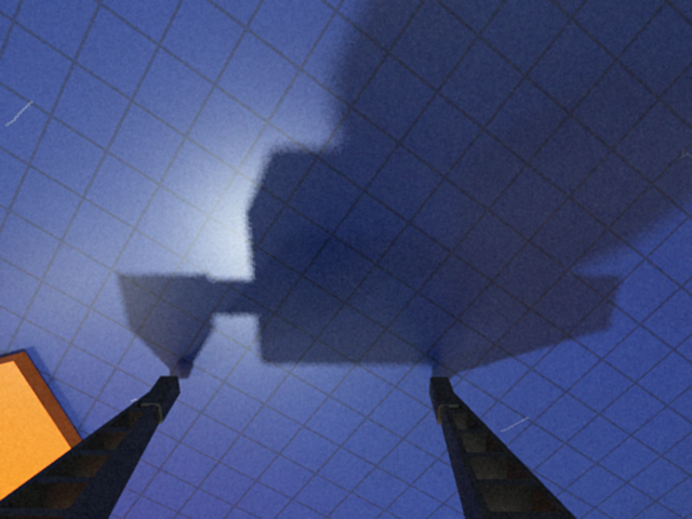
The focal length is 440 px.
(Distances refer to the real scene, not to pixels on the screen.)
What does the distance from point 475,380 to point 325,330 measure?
0.060m

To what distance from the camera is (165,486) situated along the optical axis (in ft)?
0.617

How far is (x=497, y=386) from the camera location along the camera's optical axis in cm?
16.8

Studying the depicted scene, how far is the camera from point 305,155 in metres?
0.137

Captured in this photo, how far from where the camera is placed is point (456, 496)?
0.620ft

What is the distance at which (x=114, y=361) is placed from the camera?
0.542 feet

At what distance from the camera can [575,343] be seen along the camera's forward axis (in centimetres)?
16.1

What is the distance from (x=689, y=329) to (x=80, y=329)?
0.715 feet

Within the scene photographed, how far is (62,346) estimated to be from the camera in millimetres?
163

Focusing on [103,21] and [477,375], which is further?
[477,375]

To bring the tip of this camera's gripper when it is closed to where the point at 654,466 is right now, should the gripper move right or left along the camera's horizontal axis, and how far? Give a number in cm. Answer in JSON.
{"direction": "right", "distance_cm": 14.1}

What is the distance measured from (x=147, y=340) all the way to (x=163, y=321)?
0.034 feet

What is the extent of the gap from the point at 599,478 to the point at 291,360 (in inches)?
5.43

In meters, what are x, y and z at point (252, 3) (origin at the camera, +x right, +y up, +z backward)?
(-0.026, 0.070, -0.122)

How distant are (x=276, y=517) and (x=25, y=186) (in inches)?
6.40

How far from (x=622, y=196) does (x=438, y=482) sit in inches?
5.18

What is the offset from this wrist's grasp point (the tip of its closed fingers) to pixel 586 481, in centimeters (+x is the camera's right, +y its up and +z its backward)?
(11.5, -4.7, -2.4)

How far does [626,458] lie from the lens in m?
0.180

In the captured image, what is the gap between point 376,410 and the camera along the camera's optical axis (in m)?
0.172

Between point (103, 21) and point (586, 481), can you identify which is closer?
point (103, 21)

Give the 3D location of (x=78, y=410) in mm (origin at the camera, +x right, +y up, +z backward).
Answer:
(-105, -59, -174)

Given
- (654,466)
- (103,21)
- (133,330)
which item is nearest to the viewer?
(103,21)

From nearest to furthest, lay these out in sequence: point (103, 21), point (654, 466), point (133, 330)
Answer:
point (103, 21) < point (133, 330) < point (654, 466)

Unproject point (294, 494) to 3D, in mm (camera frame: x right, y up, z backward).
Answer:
(-22, -100, -189)

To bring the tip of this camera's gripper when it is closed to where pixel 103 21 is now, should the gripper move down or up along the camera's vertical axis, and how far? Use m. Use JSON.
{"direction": "up", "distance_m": 0.112}

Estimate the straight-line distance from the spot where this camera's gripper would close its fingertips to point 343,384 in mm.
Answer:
16

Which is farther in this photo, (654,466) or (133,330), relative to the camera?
(654,466)
